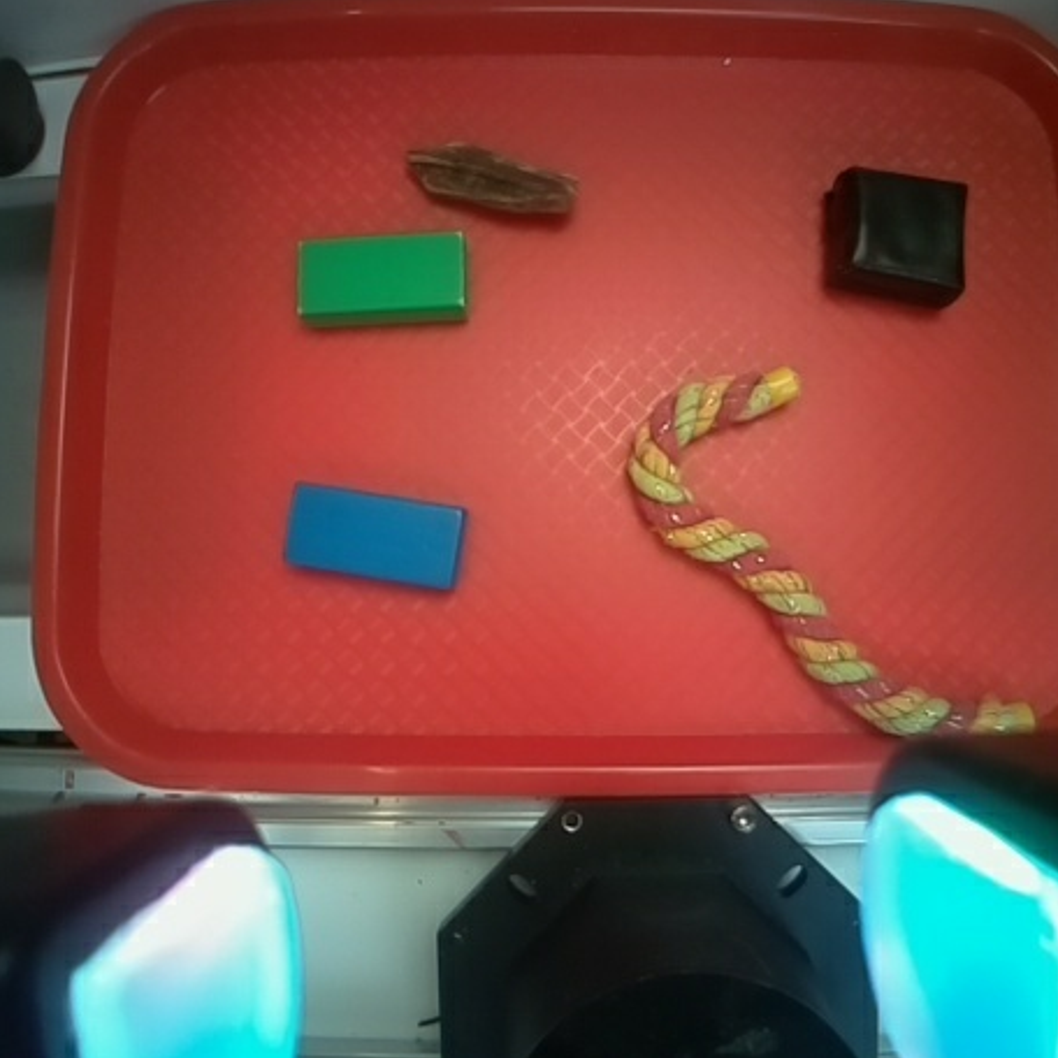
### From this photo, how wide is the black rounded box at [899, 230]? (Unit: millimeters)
About 47 mm across.

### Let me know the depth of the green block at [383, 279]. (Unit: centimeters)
It's about 26.0 cm away.

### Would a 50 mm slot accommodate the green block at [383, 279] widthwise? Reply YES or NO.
YES

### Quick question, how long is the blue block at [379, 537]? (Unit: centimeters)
It comes to about 5.9 cm.

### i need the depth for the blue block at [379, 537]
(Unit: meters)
0.257 m or so.

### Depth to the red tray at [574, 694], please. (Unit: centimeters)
Roughly 26.1 cm from the viewpoint.

